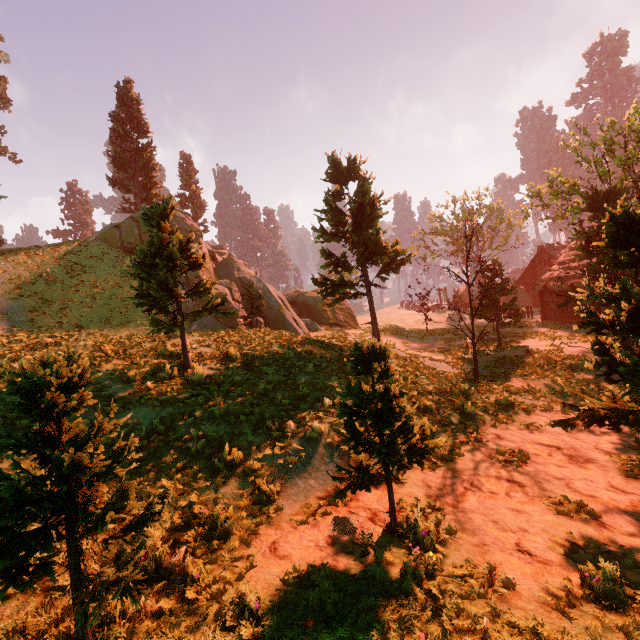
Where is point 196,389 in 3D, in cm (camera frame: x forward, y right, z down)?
(1038, -401, 226)

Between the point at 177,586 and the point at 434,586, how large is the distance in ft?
12.2

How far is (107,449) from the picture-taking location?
7484mm

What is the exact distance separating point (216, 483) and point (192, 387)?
440cm

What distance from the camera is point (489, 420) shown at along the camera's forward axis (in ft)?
37.5

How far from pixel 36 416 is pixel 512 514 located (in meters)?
8.00

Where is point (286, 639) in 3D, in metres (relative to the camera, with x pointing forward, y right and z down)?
(3.64, -0.38, 3.63)

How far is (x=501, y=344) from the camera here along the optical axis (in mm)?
22031

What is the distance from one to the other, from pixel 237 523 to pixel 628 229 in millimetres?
9714

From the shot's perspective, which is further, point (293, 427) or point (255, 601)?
point (293, 427)

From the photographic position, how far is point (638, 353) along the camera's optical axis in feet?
22.7

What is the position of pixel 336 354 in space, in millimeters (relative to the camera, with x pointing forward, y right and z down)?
(16672, 860, 1797)

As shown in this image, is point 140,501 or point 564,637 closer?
point 564,637

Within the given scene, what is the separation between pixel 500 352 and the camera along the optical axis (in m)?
21.0

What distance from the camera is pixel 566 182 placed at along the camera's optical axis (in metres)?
19.7

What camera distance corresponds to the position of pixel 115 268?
23.3 meters

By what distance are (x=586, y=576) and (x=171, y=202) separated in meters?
13.6

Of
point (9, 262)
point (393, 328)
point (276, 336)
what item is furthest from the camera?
point (393, 328)

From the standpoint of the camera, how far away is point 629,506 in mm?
6637

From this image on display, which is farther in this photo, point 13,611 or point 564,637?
point 13,611

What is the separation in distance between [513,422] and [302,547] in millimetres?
9140

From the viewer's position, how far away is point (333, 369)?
1435 cm

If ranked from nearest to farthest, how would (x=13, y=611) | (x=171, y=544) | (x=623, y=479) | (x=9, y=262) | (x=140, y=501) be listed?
(x=13, y=611) → (x=171, y=544) → (x=140, y=501) → (x=623, y=479) → (x=9, y=262)
